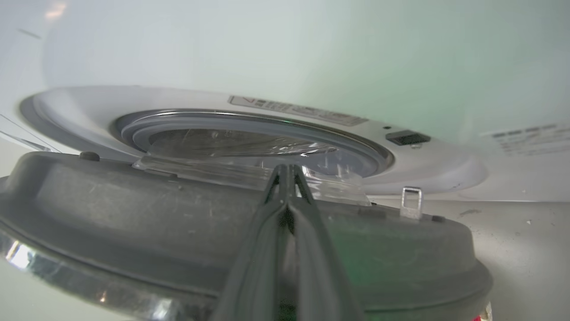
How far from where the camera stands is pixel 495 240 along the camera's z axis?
0.447 metres

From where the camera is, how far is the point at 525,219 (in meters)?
0.417

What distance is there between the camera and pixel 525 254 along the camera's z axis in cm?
40.7

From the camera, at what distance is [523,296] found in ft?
1.292

